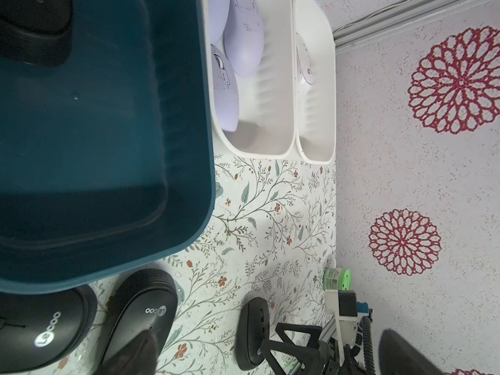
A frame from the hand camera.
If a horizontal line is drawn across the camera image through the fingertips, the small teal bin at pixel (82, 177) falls above it.
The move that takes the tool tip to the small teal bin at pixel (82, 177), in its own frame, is 0.15 m left, 0.02 m up and 0.12 m forward.
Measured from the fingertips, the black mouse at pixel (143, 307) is 0.17 m away.
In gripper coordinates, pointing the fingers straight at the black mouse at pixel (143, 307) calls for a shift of 0.12 m left and 0.09 m down.
